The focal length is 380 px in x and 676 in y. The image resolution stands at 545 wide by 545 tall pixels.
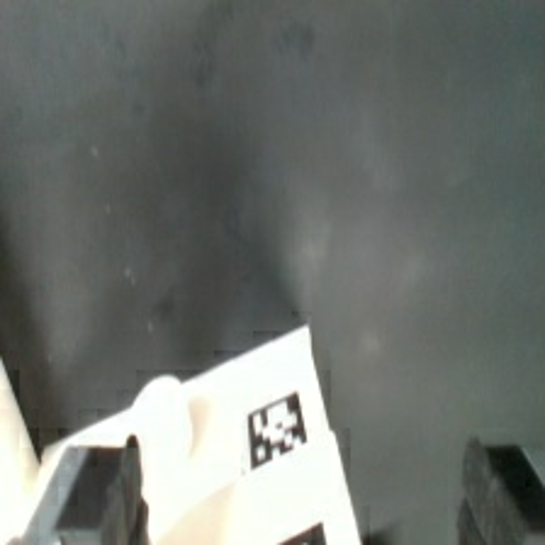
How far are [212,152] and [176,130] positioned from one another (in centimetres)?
1.3

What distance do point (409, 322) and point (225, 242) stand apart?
86 mm

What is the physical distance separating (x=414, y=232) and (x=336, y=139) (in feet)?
0.140

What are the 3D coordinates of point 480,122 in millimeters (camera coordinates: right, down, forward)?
(81, -33, 154)

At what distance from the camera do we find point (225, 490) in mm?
128

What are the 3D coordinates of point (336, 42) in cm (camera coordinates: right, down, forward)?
(2.1, -4.5, 13.7)

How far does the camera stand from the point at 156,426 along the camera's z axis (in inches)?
4.39

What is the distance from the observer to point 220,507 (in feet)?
0.410

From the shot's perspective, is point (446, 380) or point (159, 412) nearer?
point (159, 412)

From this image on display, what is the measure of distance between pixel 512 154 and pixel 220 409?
133 millimetres

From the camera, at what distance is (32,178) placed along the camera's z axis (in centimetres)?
13.2

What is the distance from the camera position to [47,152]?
13.0 centimetres

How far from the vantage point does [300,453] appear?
0.129m

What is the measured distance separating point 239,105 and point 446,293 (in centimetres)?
10.3

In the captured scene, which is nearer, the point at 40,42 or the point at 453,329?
the point at 40,42

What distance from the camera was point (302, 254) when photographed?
0.510 ft

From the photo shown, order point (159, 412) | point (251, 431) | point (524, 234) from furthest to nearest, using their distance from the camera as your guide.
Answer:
1. point (524, 234)
2. point (251, 431)
3. point (159, 412)

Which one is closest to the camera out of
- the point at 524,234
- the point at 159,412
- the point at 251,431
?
the point at 159,412

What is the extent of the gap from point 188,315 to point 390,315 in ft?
0.286

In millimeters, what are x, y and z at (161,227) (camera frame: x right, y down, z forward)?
(-43, -9, 143)

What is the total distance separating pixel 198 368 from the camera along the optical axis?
16.0cm

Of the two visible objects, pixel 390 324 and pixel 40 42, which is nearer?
pixel 40 42

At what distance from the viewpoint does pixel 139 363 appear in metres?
0.155
